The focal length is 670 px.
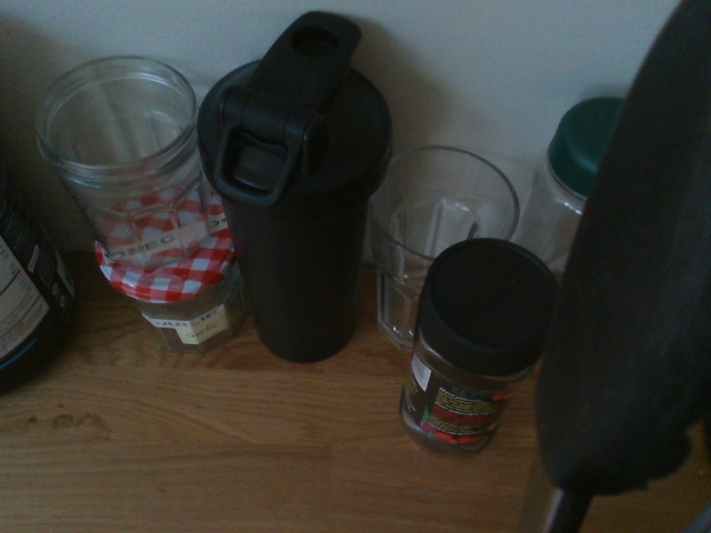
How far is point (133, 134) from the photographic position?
363mm

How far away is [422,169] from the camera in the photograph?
41.7cm

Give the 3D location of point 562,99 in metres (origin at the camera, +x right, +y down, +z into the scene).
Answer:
(0.117, -0.092, 0.387)

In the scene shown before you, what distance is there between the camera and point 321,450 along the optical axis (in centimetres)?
43.4

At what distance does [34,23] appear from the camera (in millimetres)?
349

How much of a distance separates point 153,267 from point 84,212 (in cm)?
4.9

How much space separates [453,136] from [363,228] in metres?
0.092

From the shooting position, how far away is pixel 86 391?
0.447m

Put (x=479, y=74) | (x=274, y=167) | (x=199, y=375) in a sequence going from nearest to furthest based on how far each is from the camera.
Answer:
(x=274, y=167)
(x=479, y=74)
(x=199, y=375)

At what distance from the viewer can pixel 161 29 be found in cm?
35.0

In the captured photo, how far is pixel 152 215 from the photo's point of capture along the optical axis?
14.05 inches

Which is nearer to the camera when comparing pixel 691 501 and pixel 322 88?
pixel 322 88

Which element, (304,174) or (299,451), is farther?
(299,451)

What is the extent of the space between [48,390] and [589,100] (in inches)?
14.92

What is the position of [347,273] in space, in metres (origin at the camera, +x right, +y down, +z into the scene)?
(-0.006, 0.008, 0.392)

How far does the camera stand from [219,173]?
0.303m

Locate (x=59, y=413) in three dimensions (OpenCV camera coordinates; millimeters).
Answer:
(-192, 99, 438)

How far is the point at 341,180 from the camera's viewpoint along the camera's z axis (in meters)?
0.306

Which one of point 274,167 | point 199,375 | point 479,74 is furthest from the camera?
point 199,375

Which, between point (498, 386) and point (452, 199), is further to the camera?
point (452, 199)

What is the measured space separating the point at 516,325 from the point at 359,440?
0.554ft

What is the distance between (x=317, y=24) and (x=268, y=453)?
263 mm

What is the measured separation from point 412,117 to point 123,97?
16.2cm
